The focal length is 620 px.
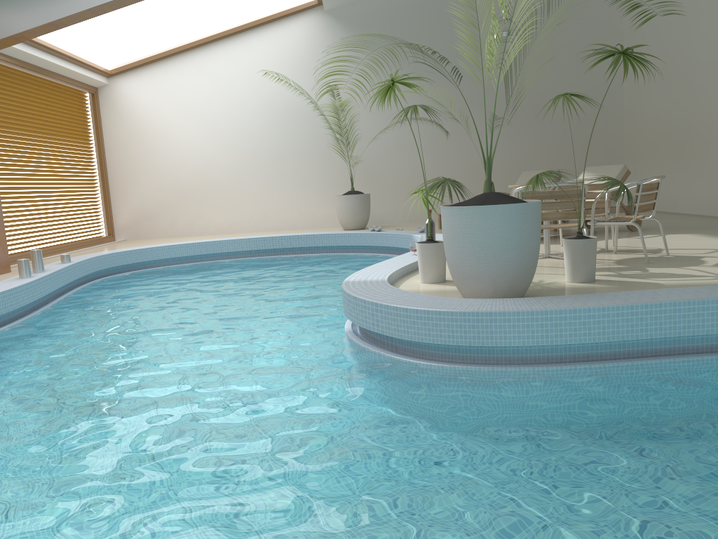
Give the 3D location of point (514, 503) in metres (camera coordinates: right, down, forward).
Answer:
(0.52, 0.78, 2.07)

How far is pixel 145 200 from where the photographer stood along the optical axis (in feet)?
40.8

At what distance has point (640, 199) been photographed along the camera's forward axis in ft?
17.6

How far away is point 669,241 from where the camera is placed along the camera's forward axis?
266 inches

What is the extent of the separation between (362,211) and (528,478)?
923cm

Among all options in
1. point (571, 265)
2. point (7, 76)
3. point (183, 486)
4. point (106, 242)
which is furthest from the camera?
point (106, 242)

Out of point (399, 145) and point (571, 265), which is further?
point (399, 145)

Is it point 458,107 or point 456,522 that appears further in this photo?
point 458,107

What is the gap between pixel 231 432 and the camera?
9.31 feet

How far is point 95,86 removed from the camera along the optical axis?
12.0 m

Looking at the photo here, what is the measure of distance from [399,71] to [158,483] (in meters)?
10.9

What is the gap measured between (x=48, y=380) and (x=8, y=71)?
7507mm

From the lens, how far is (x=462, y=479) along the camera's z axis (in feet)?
7.41

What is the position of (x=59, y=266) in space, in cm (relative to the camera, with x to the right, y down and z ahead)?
(-360, -4, 746)

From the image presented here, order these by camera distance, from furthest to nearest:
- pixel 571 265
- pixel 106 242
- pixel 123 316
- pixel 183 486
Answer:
pixel 106 242
pixel 123 316
pixel 571 265
pixel 183 486

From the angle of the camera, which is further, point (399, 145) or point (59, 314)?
point (399, 145)

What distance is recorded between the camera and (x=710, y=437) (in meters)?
2.47

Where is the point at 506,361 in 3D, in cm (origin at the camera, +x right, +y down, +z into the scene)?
(85, 53, 360)

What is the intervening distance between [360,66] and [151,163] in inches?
179

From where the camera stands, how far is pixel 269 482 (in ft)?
7.65

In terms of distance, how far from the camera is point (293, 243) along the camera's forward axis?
33.2 ft

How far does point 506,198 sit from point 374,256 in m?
5.31

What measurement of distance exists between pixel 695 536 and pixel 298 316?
3.83 m
